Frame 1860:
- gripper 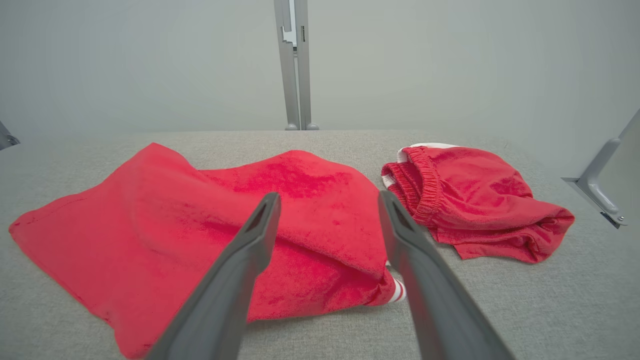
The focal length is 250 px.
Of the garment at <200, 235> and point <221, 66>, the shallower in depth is the garment at <200, 235>.
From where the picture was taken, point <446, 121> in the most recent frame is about 29.7in away.
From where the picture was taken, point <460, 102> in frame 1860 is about 28.1in away.
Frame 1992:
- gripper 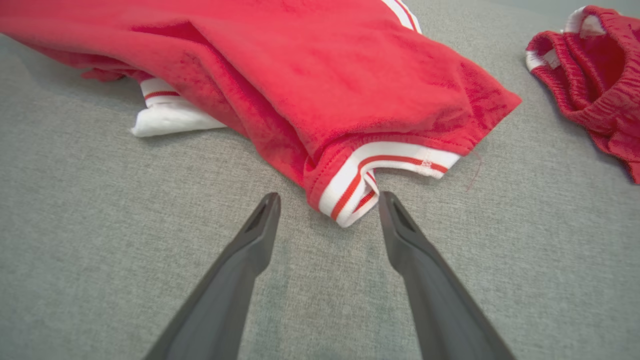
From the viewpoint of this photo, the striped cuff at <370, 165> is 5.3in away.
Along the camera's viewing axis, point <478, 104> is 5.4in out.
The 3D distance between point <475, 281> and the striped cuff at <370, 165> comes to 3.3in.
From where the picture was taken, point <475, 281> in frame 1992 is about 5.1in away.
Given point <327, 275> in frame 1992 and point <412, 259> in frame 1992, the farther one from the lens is point <327, 275> in frame 1992.
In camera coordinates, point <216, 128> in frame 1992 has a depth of 6.7in.
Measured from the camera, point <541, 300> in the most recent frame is 5.0in away.
